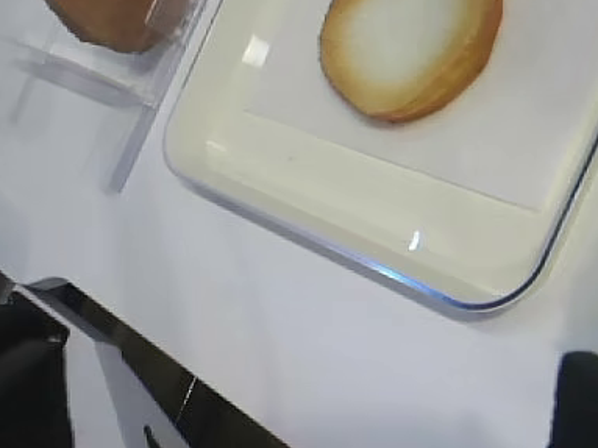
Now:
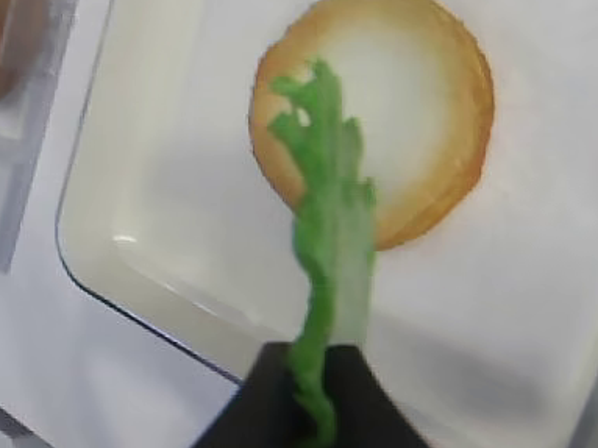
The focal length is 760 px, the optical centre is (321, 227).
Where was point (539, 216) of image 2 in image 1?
[527, 85]
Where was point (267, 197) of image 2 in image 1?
[328, 103]
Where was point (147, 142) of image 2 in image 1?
[244, 78]
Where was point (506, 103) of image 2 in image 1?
[509, 10]
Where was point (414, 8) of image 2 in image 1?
out of view
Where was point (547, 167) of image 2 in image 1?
[535, 50]
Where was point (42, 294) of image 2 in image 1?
[145, 204]
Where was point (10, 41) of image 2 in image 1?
[157, 8]
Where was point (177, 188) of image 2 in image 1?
[261, 107]
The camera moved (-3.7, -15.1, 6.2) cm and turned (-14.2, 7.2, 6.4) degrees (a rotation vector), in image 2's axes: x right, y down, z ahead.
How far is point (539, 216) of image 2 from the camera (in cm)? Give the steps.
Match in image 1: (527, 85)
Lens distortion: small
With the camera's turn undone = (527, 85) rotated by (14.2, -7.2, -6.4) degrees = (411, -136)
Shift in y = -136 - 216 = -352 px
Pixels from centre = -136 - 227 = -363 px
Depth = (focal length * move down - pixels from centre * move ahead) / shift = (760 * (-15.1) - (-363) * 6.2) / (-352) = (-11476 - (-2250.6)) / (-352) = -9225.4 / (-352) = 26.2 cm
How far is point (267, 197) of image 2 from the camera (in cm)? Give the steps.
Match in image 1: (328, 103)
Lens distortion: small
With the camera's turn undone = (328, 103) rotated by (14.2, -7.2, -6.4) degrees = (202, -99)
Shift in y = -99 - 197 = -296 px
Pixels from centre = -99 - 227 = -326 px
Depth = (focal length * move down - pixels from centre * move ahead) / shift = (760 * (-15.1) - (-326) * 6.2) / (-296) = (-11476 - (-2021.2)) / (-296) = -9454.8 / (-296) = 31.9 cm
